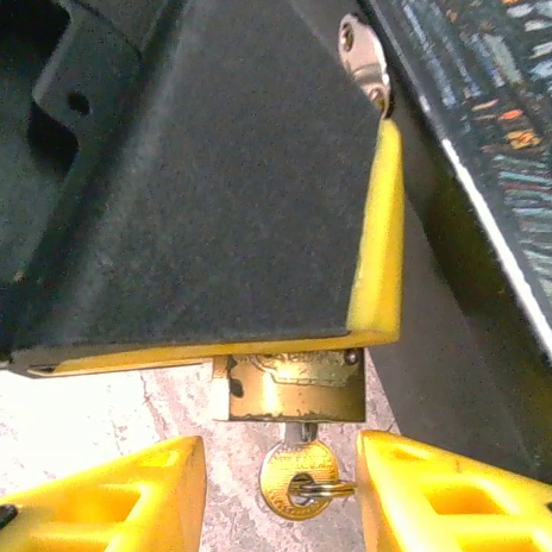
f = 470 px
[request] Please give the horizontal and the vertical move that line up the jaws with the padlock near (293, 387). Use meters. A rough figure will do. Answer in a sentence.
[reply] I'd say 0.00 m right and 0.02 m up.
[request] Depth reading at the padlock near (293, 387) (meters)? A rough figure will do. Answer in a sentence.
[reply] It's about 0.08 m away.
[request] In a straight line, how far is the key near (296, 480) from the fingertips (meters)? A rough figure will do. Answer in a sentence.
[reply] The fingertips are 0.01 m from the key near (296, 480).
